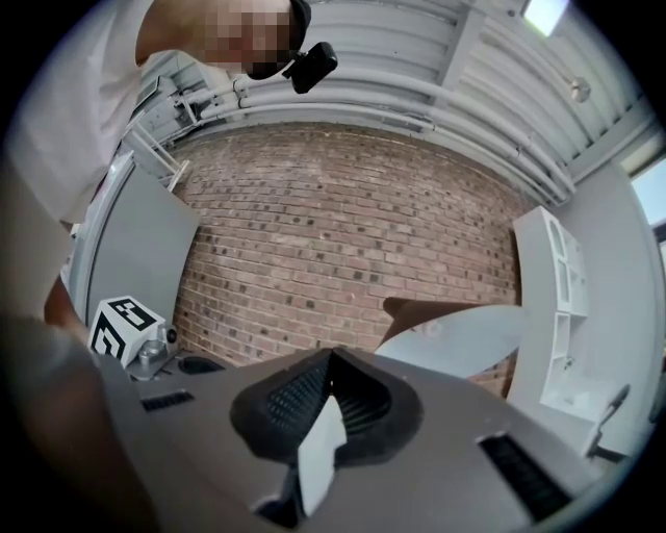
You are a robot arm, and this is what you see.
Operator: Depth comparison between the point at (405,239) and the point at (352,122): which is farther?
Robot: Looks like the point at (352,122).
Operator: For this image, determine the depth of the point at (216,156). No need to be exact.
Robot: Looks like 40 inches.
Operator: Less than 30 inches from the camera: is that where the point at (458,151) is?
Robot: no
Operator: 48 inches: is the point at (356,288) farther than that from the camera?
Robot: no
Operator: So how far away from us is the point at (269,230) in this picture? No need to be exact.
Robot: 32 inches from the camera.
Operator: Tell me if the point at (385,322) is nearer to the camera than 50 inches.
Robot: yes
